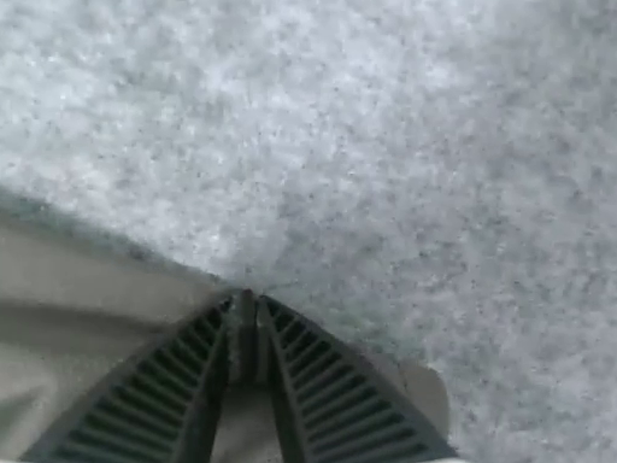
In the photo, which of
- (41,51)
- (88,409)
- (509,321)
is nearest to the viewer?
(88,409)

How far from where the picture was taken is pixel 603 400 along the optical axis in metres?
0.14

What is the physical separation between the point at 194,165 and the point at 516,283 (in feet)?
0.26

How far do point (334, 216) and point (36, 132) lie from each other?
0.07 metres

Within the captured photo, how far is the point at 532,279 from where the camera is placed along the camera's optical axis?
0.13m

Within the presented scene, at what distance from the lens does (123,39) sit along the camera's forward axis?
0.11 metres

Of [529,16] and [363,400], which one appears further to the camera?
[529,16]

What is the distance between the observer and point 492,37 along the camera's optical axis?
11.9 centimetres

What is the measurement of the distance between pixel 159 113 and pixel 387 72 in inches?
1.96

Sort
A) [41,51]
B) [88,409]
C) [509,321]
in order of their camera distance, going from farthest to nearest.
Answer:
[509,321] > [41,51] > [88,409]

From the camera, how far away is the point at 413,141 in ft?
0.40

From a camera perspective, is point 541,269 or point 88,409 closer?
point 88,409

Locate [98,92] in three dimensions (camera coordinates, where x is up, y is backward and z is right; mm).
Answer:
(29, -112, -44)

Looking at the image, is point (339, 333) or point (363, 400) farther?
point (339, 333)

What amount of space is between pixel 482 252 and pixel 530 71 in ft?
0.14

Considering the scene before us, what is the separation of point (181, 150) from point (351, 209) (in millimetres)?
40

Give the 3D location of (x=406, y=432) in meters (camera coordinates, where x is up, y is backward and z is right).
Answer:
(-0.032, -0.090, 0.016)

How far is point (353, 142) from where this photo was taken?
12.1cm

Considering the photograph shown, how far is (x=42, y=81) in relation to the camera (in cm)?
10.9

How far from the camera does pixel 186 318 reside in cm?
11.5

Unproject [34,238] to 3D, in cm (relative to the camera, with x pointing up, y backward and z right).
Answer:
(-0.1, -11.0, -5.7)

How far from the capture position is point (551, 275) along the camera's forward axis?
0.13 meters

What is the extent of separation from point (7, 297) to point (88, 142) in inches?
1.41
